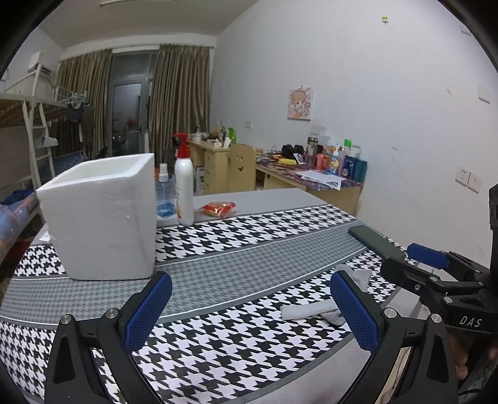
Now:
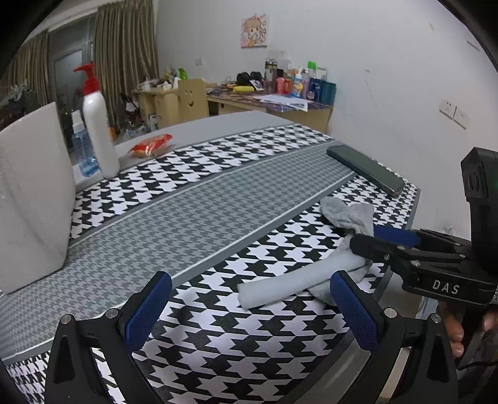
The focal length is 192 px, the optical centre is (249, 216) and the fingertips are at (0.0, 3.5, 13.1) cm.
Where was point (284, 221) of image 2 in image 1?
[310, 276]
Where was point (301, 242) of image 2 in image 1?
[319, 290]
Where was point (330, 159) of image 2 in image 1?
[349, 237]
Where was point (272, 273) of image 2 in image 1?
[300, 303]
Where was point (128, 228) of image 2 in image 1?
[208, 265]
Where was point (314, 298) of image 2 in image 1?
[323, 319]
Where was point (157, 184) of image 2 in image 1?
[227, 240]
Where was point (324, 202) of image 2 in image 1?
[338, 267]
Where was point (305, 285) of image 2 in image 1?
[319, 311]
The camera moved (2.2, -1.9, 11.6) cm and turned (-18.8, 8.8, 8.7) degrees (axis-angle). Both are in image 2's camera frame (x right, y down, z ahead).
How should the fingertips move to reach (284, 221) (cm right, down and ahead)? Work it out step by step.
Same point in image 1: (310, 276)
Lens distortion: too large to triangulate
Depth by eye ≈ 18.9 cm
Right of the camera = (x - centre x) · depth / focal length = (284 - 249) · 18.9 / 192 = 3.4 cm
Down from the camera = (y - centre y) · depth / focal length = (221 - 216) · 18.9 / 192 = 0.5 cm
From the fingertips = (right, down, depth) - fingertips = (3.4, 0.5, 18.9) - (0.0, 3.5, 13.1) = (3.4, -3.0, 5.8) cm
Between the fingers? no
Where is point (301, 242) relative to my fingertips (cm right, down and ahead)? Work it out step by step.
Same point in image 1: (319, 290)
Lens distortion: too large to triangulate
Depth by eye ≈ 17.0 cm
Right of the camera = (x - centre x) · depth / focal length = (301 - 249) · 17.0 / 192 = 4.6 cm
Down from the camera = (y - centre y) · depth / focal length = (242 - 216) · 17.0 / 192 = 2.3 cm
From the fingertips = (right, down, depth) - fingertips = (4.6, 2.3, 17.0) - (0.0, 3.5, 13.1) = (4.6, -1.2, 3.9) cm
Between the fingers? no
